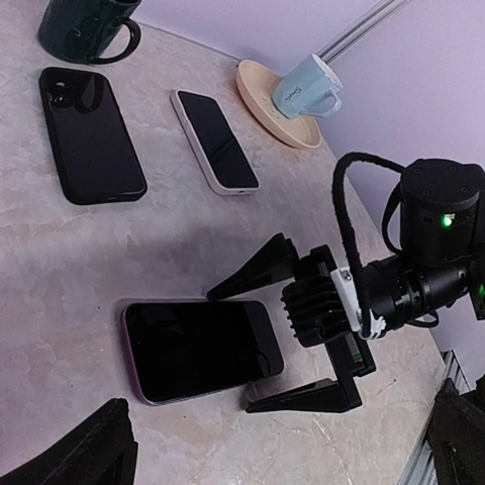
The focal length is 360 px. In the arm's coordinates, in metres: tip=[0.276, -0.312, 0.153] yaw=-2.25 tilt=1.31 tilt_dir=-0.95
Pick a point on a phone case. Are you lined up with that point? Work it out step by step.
Phone case: pixel (223, 191)
Going straight down, the gripper lands at: (107, 450)
Offset right in the image ≈ 0.054 m
Offset up in the image ≈ 0.266 m
Image right, in the arm's axes = (cos(yaw), sin(yaw)) = (cos(-2.25), sin(-2.25)) = (-0.628, -0.778)
Image up, in the arm's axes = (-sin(yaw), cos(yaw)) = (0.778, -0.628)
Move = offset right × image right + offset up × image up = 0.054 × (-0.628, -0.778) + 0.266 × (0.778, -0.628) = (0.173, -0.209) m
Goal = tip + move = (0.276, -0.312) + (0.173, -0.209) = (0.449, -0.521) m
Length of the move = √(0.173² + (-0.209)²) = 0.271 m
Lined up (within 0.02 m)? 0.271 ≥ 0.02, so no
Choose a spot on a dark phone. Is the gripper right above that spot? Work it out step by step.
Dark phone: pixel (201, 348)
Going straight down, the gripper lands at: (107, 450)
Offset right in the image ≈ 0.054 m
Offset up in the image ≈ 0.089 m
Image right, in the arm's axes = (cos(yaw), sin(yaw)) = (cos(-2.25), sin(-2.25)) = (-0.628, -0.778)
Image up, in the arm's axes = (-sin(yaw), cos(yaw)) = (0.778, -0.628)
Move = offset right × image right + offset up × image up = 0.054 × (-0.628, -0.778) + 0.089 × (0.778, -0.628) = (0.035, -0.098) m
Goal = tip + move = (0.276, -0.312) + (0.035, -0.098) = (0.311, -0.410) m
Length of the move = √(0.035² + (-0.098)²) = 0.104 m
Lined up (within 0.02 m)? 0.104 ≥ 0.02, so no
